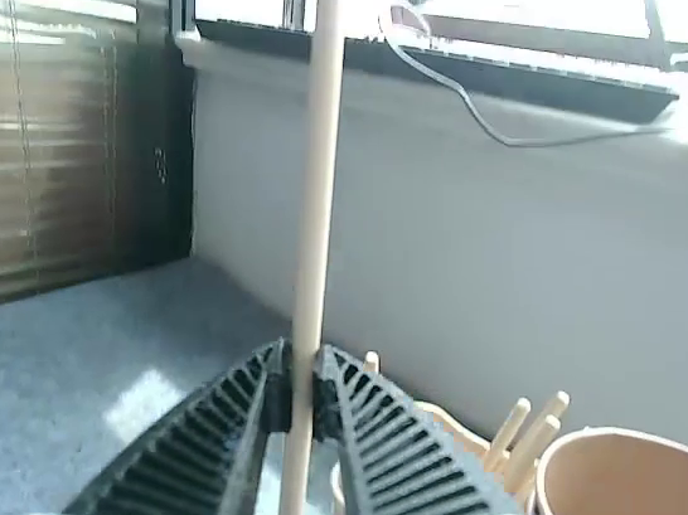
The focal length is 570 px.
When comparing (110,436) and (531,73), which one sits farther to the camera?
(110,436)

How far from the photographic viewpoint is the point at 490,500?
8.3 centimetres

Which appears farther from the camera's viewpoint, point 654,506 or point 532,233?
point 532,233

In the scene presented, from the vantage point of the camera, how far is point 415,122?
0.493m

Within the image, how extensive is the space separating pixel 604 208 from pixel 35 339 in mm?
544

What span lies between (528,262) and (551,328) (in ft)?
0.179

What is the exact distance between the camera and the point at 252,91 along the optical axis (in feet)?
2.066

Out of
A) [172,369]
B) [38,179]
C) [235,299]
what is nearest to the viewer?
[172,369]

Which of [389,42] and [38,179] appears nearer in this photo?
[389,42]

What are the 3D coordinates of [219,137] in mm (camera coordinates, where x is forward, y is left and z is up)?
(692, 152, 146)

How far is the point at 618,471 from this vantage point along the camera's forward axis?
21.2 centimetres

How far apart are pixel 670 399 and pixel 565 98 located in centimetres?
22.3

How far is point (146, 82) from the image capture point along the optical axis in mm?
657

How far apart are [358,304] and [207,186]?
278 mm

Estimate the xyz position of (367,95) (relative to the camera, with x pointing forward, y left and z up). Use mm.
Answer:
(473, -19, 136)

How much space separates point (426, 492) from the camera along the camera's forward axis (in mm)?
85

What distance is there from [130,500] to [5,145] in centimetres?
61.7

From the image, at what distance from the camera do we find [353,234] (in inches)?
22.84

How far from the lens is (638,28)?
660mm

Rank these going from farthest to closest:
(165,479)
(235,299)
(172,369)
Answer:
(235,299) → (172,369) → (165,479)

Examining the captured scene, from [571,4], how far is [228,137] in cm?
45.8

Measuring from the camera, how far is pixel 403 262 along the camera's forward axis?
0.543m

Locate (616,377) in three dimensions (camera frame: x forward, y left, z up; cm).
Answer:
(42.7, -20.3, -8.9)
